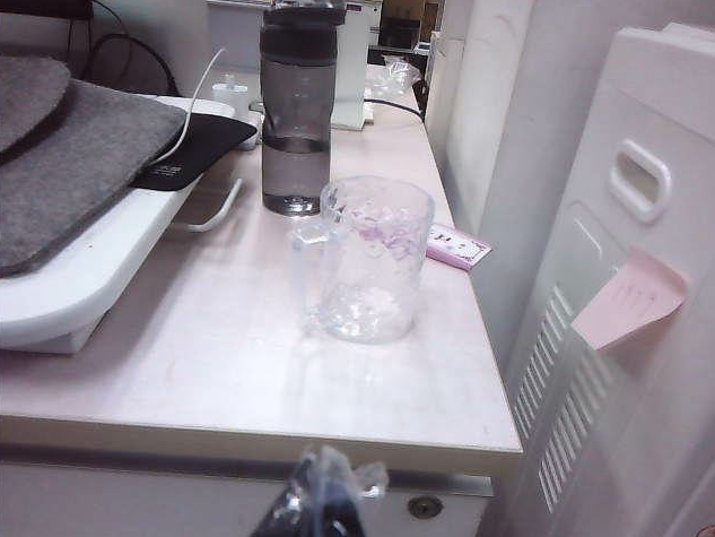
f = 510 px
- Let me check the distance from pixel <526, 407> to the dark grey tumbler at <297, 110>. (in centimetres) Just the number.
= 39
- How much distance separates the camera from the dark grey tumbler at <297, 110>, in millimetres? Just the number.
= 493
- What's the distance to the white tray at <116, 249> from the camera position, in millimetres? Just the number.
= 346
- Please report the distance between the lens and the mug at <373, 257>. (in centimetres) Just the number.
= 35
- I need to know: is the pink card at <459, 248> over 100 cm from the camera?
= no
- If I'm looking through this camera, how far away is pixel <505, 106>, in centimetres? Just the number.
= 51
